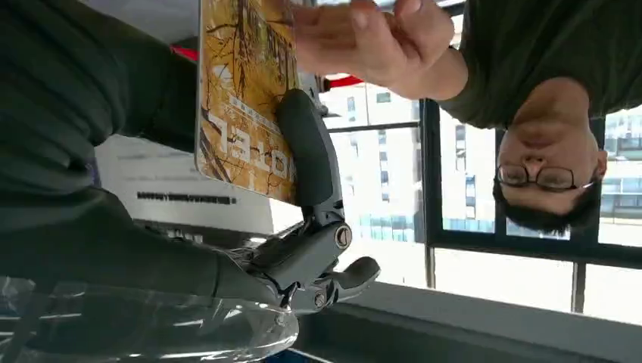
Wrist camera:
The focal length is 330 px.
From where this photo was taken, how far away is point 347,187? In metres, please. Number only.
3.82
